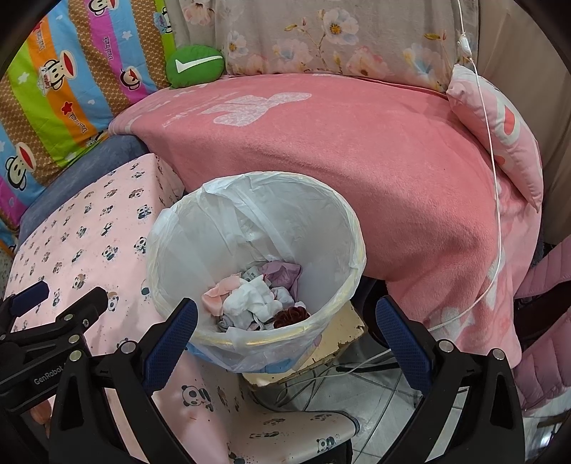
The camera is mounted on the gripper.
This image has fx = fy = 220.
What's the as-the-crow-flies distance from the chipped cream board @ x=339, y=332 to the pink blanket @ x=357, y=150 (cm)?
Answer: 34.4 centimetres
The white plastic bag @ x=250, y=214 is how far from the camera (cm)?
Answer: 34.3 centimetres
The pink blanket @ x=357, y=150 — depth (cm)?
Answer: 29.9 centimetres
What's the spatial distance between the surface at x=176, y=316 and the white plastic bag @ x=250, y=214 (cm)?
Answer: 26.7 centimetres
From the camera, how far is the surface at x=240, y=392 (cm)?
Answer: 31.8 centimetres
How far is the surface at x=262, y=159 from me, looking through this camera (cm)?
Answer: 35.6 centimetres
How much depth separates the surface at x=176, y=316 from the chipped cream board @ x=339, y=332 (cm)?
Answer: 33.2 centimetres
